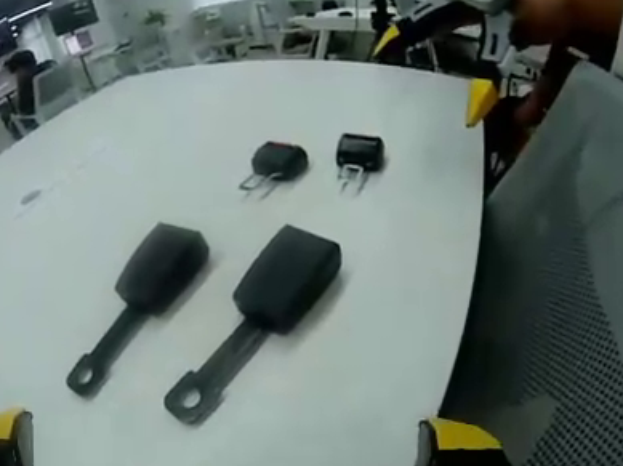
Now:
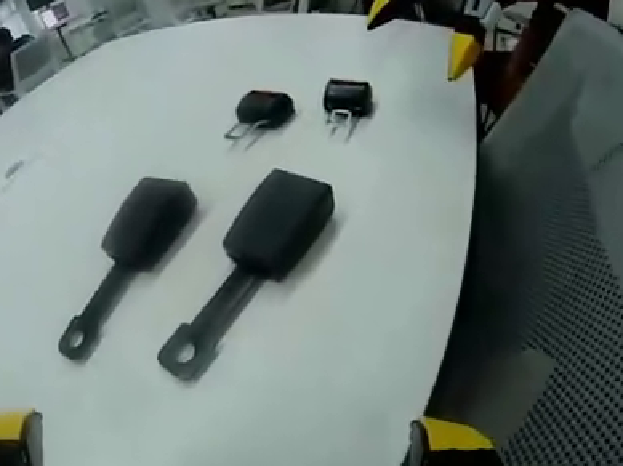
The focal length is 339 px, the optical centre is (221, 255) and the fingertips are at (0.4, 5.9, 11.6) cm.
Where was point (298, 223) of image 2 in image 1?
[306, 279]
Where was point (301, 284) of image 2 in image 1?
[306, 338]
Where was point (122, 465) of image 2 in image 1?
out of view
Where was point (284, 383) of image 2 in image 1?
[283, 431]
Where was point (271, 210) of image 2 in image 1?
[280, 266]
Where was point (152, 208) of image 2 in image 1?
[166, 256]
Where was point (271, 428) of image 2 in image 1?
out of view
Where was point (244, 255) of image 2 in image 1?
[252, 308]
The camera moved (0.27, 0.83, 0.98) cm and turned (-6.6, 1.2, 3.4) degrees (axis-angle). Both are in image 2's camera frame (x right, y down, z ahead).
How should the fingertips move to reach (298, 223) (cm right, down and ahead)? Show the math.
Same point in image 1: (306, 279)
Lens distortion: too large to triangulate
Depth: about 20.9 cm
Right of the camera: about 4.9 cm
Down from the camera: about -2.0 cm
From the fingertips = (right, down, depth) - fingertips = (4.9, -2.0, 20.9) - (0.4, 5.9, 11.6) = (4.5, -7.9, 9.3) cm
If I closed now, would that point be between the fingertips? no
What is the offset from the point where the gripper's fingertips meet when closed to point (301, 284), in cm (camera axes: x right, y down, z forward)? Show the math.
Same point in image 1: (306, 338)
Lens distortion: small
Corrected for the turn = (306, 338) rotated by (6.6, -1.2, -3.4) degrees = (300, 292)
Parallax in y = 292 - 284 = 8 px, too small to triangulate
Depth: about 20.7 cm
Right of the camera = (x - centre x) * depth / focal length = (301 - 221) * 20.7 / 339 = 4.9 cm
Down from the camera = (y - centre y) * depth / focal length = (284 - 255) * 20.7 / 339 = 1.8 cm
From the fingertips = (right, down, depth) - fingertips = (4.9, 1.8, 20.7) - (0.4, 5.9, 11.6) = (4.5, -4.1, 9.1) cm
If I closed now, would that point be between the fingertips? no
